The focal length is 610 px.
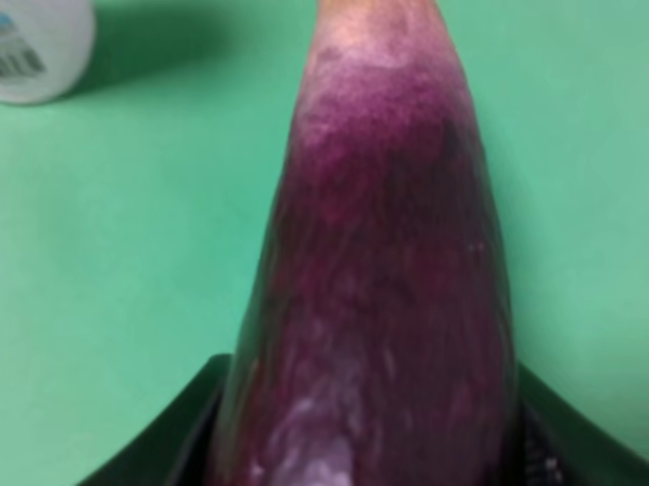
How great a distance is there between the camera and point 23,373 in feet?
0.577

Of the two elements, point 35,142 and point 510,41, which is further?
point 510,41

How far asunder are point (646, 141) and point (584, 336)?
7.7 centimetres

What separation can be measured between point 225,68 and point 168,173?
0.044 meters

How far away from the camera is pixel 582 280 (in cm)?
20.1

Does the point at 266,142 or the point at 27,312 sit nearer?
the point at 27,312

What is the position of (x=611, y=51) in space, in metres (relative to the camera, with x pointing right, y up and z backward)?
(0.107, 0.070, -0.231)

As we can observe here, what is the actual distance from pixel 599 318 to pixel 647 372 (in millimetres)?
21

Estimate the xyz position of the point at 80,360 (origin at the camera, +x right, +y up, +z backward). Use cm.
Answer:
(-7.0, -3.5, -17.8)

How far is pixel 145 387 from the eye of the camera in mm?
178

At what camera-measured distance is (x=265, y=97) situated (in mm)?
212

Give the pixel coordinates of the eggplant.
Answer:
[385,274]

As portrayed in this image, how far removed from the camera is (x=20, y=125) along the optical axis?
20.0 centimetres

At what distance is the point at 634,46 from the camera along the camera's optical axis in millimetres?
233

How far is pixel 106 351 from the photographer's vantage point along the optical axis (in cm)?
18.0

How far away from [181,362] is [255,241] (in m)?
0.043

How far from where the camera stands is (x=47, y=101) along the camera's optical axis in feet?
0.656

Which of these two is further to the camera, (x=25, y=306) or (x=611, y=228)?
(x=611, y=228)
